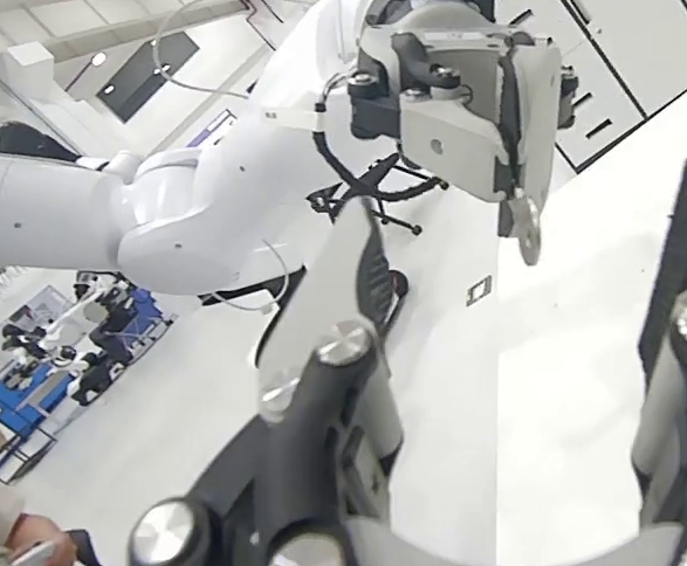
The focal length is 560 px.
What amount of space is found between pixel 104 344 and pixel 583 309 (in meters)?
5.384

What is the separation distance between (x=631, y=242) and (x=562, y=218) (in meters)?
0.141

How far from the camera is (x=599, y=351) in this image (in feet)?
1.255

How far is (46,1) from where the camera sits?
557.5cm

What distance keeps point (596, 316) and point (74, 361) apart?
559.8 centimetres

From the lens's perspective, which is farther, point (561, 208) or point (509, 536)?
point (561, 208)

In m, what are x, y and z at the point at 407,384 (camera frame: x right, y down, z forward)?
(0.233, 0.355, 2.046)

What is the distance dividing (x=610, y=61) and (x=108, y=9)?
219.27 inches

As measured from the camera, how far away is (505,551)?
0.341 meters

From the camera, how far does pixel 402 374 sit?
2.127m

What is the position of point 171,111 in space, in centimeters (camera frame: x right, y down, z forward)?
(-170.4, -172.8, 586.7)

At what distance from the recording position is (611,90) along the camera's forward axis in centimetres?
181.2

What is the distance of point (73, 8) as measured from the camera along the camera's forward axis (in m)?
5.678

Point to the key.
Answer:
(529, 232)

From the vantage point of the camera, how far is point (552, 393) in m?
0.398

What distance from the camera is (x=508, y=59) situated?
19.4 cm
